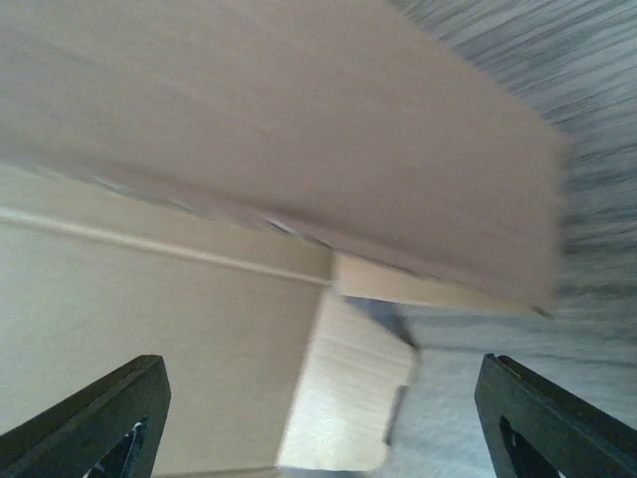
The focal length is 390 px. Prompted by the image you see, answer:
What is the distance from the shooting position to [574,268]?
0.132 meters

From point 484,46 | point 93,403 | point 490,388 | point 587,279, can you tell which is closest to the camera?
point 93,403

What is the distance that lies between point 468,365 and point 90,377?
0.520 ft

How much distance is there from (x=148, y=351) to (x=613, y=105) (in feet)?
0.686

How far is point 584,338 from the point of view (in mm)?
126

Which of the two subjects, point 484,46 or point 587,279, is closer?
point 587,279

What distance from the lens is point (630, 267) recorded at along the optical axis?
0.396 ft

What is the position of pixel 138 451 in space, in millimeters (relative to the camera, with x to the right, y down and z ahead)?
(-40, 47, 86)

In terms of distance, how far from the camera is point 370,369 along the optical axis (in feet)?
0.609

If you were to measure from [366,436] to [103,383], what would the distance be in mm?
138

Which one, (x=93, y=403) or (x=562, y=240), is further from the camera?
(x=562, y=240)

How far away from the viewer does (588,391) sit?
0.123 meters

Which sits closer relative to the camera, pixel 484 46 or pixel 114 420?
pixel 114 420

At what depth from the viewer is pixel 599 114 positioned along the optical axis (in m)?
0.134

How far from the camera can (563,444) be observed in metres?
0.066

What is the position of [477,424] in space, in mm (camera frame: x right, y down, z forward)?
(61, 71, 146)

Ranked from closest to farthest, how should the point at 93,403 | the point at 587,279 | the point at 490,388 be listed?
the point at 93,403
the point at 490,388
the point at 587,279

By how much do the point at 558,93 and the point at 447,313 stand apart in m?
0.096

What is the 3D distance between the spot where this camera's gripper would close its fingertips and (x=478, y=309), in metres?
0.086

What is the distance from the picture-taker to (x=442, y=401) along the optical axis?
0.158m

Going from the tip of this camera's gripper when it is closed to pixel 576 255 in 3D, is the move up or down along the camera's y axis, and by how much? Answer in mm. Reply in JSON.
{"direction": "up", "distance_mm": 29}

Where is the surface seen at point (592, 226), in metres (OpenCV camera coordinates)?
(0.093, -0.004, 0.130)

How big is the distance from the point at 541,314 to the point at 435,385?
52mm

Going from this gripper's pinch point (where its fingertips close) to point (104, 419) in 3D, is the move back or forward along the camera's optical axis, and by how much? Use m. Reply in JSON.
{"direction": "back", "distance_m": 0.024}

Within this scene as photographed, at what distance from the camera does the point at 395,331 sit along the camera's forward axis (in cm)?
18.1

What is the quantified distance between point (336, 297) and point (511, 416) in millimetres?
133

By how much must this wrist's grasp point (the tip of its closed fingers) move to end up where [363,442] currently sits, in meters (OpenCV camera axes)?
(0.020, 0.061, 0.085)
